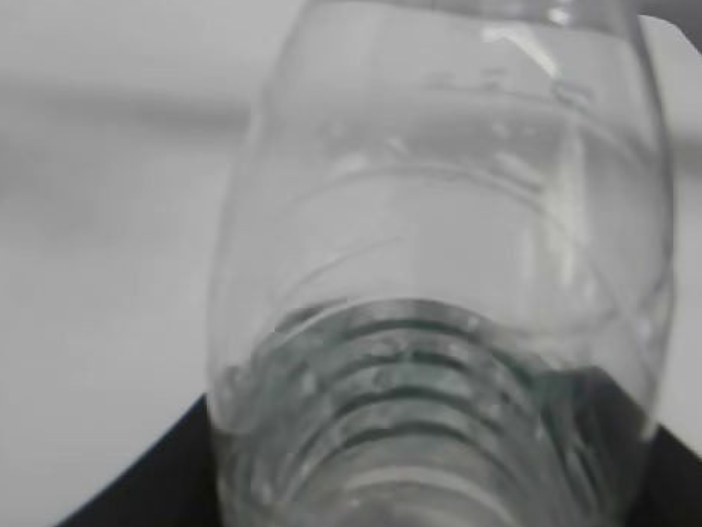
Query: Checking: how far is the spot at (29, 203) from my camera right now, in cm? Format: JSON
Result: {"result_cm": 31.8}
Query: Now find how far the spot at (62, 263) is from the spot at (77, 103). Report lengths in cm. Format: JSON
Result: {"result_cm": 14.9}
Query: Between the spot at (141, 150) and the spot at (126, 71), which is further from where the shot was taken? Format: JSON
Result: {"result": "spot at (126, 71)"}
